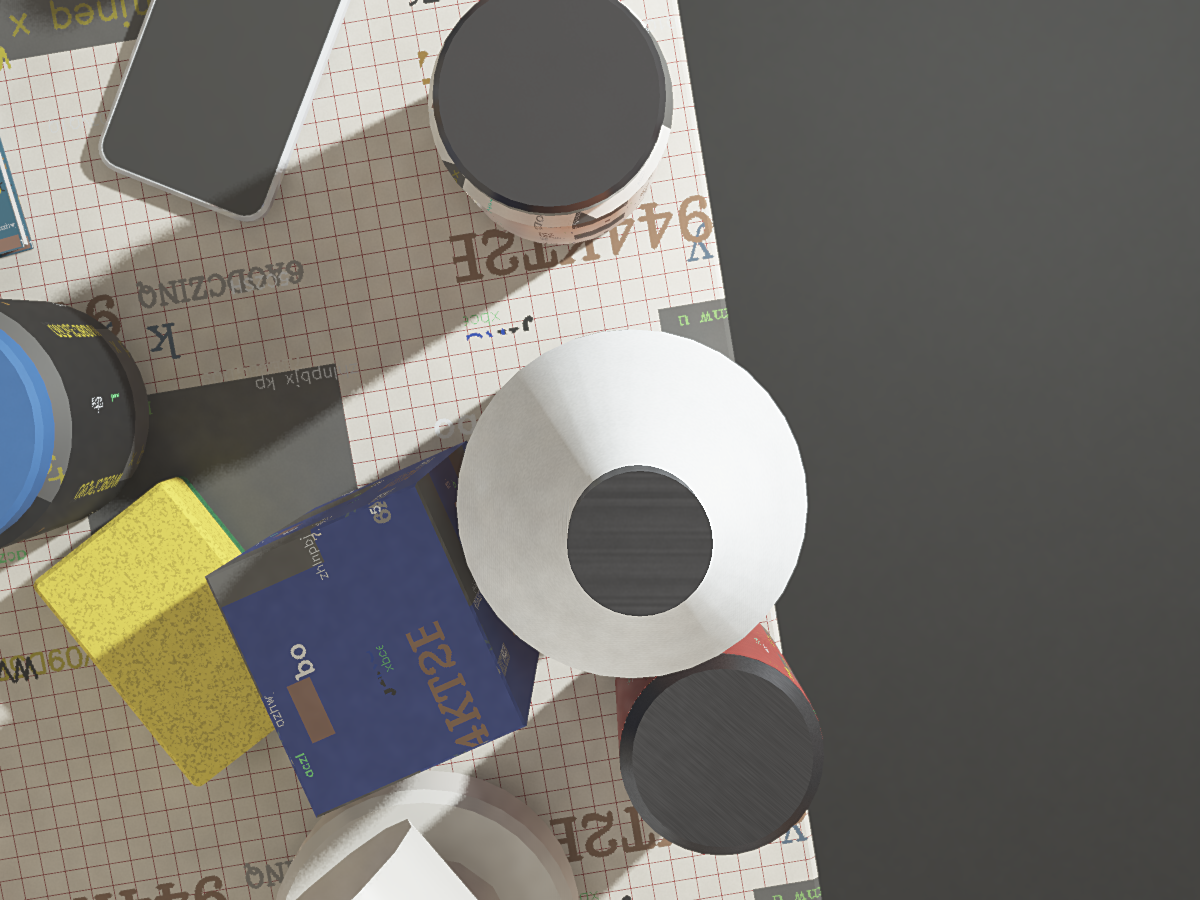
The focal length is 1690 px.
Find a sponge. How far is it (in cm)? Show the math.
Position in the image: (163, 626)
Opposite edges: (104, 526), (269, 732)
Apparent size = sqrt((269 - 104)^2 + (732 - 526)^2) = 264 px
Physical size: about 9.8 cm
Depth = focal length * physical size / apparent size = 1690 * 9.8 / 264 = 62.7 cm
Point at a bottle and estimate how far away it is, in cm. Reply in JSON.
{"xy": [631, 503], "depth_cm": 34.7}
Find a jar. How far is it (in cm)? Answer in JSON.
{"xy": [552, 114], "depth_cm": 51.9}
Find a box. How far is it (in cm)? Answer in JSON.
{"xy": [375, 636], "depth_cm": 47.4}
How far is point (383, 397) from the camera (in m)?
0.66
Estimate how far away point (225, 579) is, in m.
0.47
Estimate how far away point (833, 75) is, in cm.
148.6
